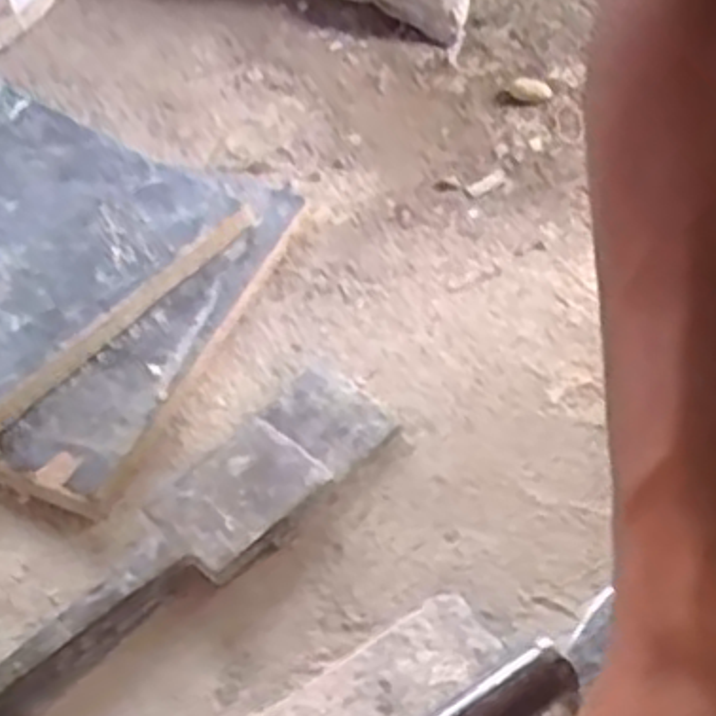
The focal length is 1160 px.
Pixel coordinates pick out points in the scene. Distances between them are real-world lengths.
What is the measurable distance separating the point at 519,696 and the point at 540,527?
13.8 centimetres

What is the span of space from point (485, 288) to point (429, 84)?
20.2 centimetres

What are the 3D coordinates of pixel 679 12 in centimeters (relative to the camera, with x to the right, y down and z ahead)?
(9.9, -10.7, 36.9)

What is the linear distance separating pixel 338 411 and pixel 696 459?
0.30 metres

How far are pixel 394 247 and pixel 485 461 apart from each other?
16.7cm

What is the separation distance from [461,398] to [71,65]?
0.41m

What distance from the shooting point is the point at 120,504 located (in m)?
0.59

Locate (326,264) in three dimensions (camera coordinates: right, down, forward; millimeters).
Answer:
(-19, -55, 696)

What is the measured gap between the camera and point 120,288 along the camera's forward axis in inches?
25.22

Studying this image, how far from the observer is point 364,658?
1.724ft

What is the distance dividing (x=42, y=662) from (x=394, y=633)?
16.1 cm

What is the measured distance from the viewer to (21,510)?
1.923 feet

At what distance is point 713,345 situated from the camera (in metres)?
0.34

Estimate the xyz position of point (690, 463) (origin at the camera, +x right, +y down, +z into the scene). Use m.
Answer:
(0.092, 0.030, 0.324)

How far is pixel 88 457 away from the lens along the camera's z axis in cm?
58.7

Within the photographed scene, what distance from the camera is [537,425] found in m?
0.60

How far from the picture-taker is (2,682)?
0.50 metres

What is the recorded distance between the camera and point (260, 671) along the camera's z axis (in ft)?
1.74
